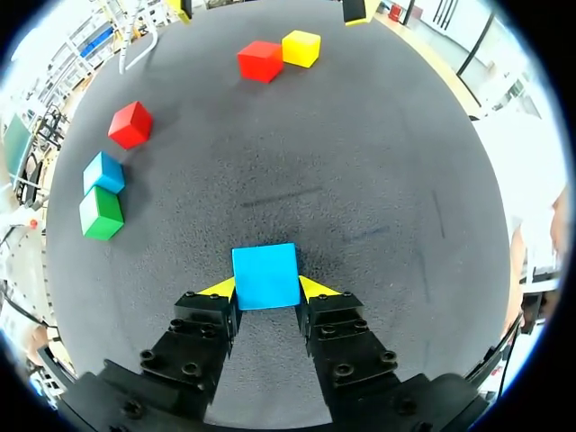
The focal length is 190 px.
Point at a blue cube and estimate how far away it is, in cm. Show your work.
Position in the image: (265, 270)
Endpoints: (234, 280), (298, 274)
Size in pixels = sqrt((298 - 234)**2 + (280 - 274)**2) = 64 px
Physical size ~ 3.0 cm
Distance = focal length * physical size / size in pixels = 190 * 3.0 / 64 = 8.9 cm
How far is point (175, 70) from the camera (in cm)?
16.3
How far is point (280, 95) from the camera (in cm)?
14.1
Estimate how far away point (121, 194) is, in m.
0.127
